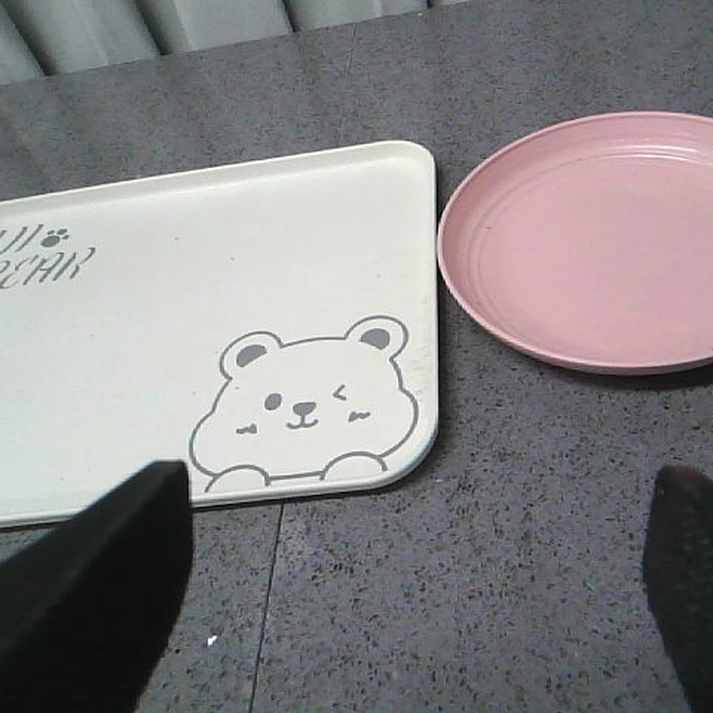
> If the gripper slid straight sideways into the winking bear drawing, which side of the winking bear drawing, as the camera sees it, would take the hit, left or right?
right
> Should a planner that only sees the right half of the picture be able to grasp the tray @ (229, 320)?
no
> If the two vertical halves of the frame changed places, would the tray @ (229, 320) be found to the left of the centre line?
no
